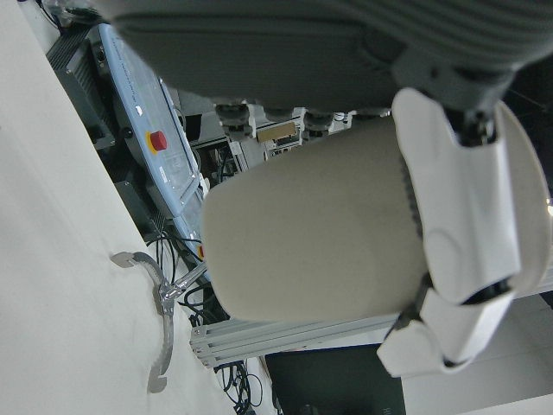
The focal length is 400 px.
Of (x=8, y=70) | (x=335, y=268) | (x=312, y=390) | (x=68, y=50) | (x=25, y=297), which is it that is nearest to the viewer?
(x=335, y=268)

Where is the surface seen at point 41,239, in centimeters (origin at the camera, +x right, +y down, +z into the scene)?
(-20.2, 2.9, 34.1)

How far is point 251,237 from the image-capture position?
118 millimetres

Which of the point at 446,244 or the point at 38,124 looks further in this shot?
the point at 38,124

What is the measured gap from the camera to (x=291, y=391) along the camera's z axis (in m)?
1.047

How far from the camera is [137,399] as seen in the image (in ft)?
1.395

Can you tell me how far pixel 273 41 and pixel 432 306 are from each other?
0.069 meters

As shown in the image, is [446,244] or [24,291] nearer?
[446,244]

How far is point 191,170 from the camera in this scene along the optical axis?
2.619 ft

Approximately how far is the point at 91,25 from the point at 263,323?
1.708ft

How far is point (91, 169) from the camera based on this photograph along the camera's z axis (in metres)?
0.448

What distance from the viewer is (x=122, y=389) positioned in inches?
15.85

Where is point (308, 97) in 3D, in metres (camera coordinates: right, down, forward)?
(0.007, -0.025, 0.091)

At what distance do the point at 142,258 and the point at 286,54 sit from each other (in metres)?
0.452

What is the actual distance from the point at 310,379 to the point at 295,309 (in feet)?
3.287

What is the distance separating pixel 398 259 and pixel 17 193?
1.085 ft

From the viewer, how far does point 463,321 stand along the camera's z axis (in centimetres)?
8.8

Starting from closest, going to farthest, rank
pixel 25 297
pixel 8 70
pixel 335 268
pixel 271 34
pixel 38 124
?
pixel 271 34 → pixel 335 268 → pixel 25 297 → pixel 8 70 → pixel 38 124

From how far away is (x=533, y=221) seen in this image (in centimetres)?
9.6

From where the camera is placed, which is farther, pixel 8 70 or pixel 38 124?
pixel 38 124

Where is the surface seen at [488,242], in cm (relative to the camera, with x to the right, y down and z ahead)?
(4.0, 0.7, 7.6)

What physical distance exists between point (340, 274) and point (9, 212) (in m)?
0.304

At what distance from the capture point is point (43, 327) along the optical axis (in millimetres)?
318
